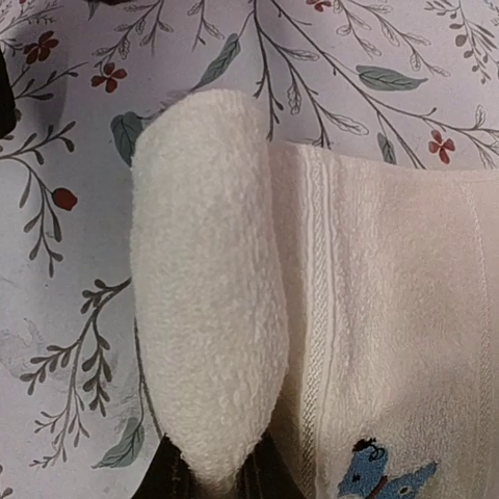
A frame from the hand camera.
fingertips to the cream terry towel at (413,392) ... 0.06 metres
